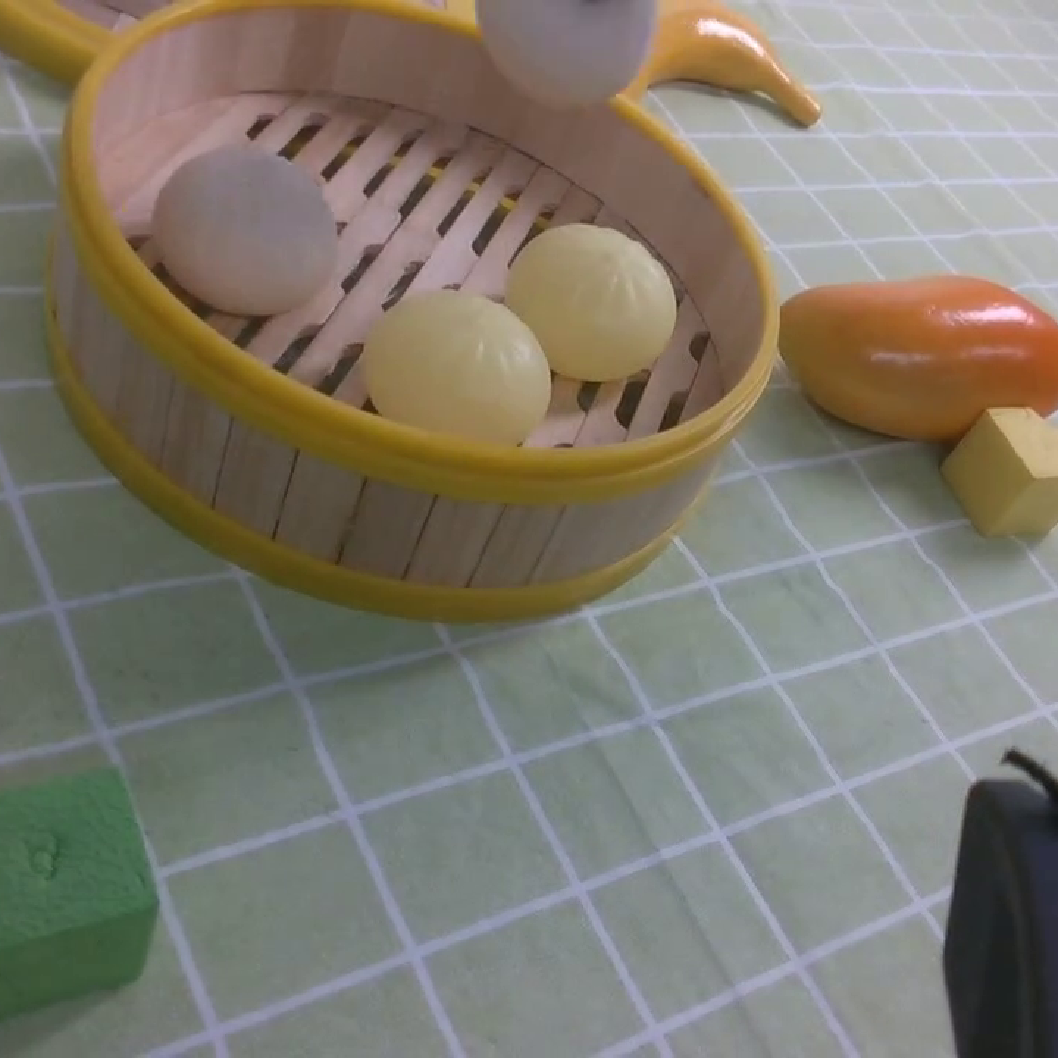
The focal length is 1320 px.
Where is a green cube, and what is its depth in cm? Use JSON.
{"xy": [49, 886], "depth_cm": 26.1}
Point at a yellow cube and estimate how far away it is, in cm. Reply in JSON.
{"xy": [1016, 468], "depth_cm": 48.6}
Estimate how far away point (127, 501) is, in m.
0.371
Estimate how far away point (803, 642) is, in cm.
43.4
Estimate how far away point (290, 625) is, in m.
0.363
